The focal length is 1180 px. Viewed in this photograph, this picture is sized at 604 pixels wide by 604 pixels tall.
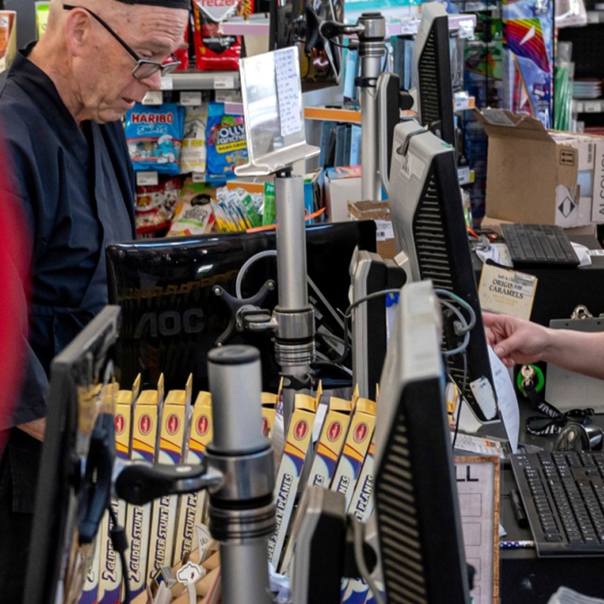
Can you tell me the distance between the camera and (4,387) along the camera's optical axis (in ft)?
1.58

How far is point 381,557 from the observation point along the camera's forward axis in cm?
83

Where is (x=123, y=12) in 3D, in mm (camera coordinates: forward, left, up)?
(2089, 314, 508)

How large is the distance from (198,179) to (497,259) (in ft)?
7.14

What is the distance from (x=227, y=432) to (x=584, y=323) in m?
1.98

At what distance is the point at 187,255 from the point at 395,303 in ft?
1.33

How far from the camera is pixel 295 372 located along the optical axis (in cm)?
172

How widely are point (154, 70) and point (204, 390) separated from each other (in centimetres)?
60

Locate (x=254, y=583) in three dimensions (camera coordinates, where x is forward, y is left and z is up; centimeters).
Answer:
(92, 4, -22)

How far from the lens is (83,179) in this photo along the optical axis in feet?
7.24

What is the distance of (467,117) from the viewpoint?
487 centimetres

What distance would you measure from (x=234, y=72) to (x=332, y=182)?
172 cm

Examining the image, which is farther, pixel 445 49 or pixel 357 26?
pixel 357 26

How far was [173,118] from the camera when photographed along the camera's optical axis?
488 cm

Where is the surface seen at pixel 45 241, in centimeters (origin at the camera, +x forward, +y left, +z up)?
(210, 46, 11)

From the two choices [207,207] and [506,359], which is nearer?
[506,359]

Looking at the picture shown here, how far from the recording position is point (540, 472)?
79.6 inches

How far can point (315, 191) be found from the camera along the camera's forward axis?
11.1ft

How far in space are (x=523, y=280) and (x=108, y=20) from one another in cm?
108

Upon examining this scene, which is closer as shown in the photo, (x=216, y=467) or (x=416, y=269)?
(x=216, y=467)

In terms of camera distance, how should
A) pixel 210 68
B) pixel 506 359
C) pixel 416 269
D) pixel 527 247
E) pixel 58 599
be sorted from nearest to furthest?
pixel 58 599
pixel 416 269
pixel 506 359
pixel 527 247
pixel 210 68

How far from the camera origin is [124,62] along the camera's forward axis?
2.12 m

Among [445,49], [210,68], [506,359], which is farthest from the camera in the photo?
[210,68]
